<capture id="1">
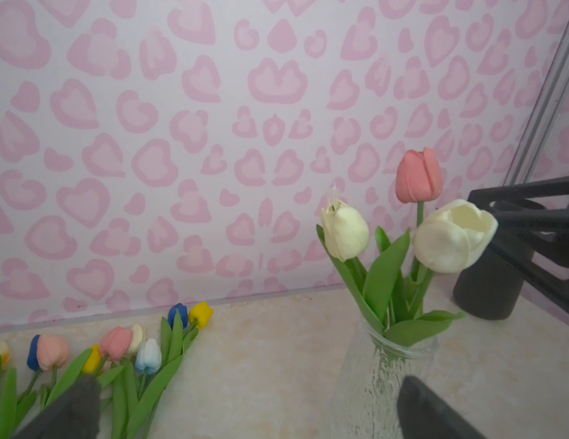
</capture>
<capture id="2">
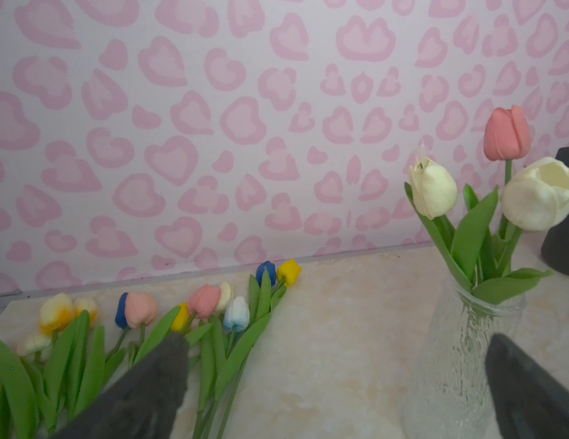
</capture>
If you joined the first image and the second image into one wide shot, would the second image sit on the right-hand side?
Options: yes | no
no
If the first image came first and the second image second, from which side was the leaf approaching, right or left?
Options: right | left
left
